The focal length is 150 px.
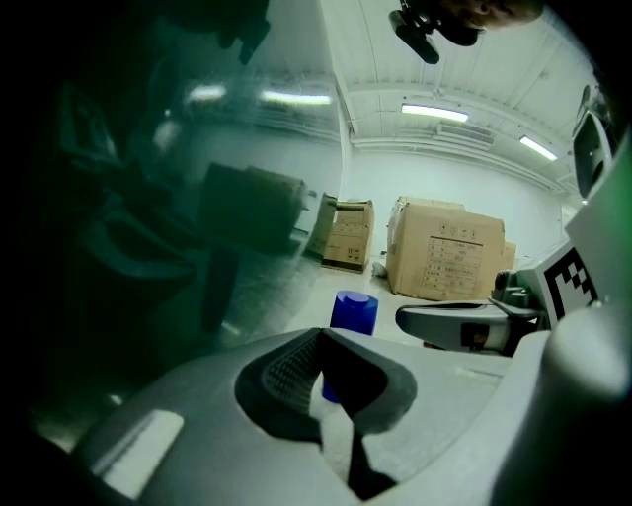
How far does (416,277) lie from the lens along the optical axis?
2.024 feet

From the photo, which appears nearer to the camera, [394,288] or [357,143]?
[394,288]

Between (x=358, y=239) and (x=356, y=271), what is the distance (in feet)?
0.77

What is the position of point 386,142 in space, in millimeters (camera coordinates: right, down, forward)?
(1476, -2368, 2504)

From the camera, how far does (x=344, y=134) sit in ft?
7.48

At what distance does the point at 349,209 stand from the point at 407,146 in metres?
3.04

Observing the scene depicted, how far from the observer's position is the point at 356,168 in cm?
306.8

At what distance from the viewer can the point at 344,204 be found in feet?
3.50

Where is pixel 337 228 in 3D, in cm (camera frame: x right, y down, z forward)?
(16.0, -20.4, 110.2)

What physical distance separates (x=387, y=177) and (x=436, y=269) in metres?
3.07

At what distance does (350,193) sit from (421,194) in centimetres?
154.5

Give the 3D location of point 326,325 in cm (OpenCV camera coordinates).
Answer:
(2.9, 19.5, 39.4)

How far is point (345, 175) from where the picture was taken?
265.4 cm

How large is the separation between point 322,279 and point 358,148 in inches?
137.88

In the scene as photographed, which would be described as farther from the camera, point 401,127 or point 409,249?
point 401,127

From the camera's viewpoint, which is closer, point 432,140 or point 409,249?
point 409,249

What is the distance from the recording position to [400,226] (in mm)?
689

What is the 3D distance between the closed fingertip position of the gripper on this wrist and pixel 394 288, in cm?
68.2

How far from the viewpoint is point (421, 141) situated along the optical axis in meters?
2.15

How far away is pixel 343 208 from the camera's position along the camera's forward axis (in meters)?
1.06

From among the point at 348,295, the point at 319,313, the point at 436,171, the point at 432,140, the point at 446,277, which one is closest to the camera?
the point at 348,295

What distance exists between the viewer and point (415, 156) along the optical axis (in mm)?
2574

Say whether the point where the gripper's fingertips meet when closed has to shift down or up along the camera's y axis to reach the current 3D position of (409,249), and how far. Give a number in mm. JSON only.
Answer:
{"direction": "up", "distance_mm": 83}

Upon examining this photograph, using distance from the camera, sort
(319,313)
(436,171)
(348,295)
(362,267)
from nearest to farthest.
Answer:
1. (348,295)
2. (319,313)
3. (362,267)
4. (436,171)

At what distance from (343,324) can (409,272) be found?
624 mm

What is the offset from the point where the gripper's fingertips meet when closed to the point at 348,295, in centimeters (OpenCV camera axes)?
(2.9, -0.9, 5.5)
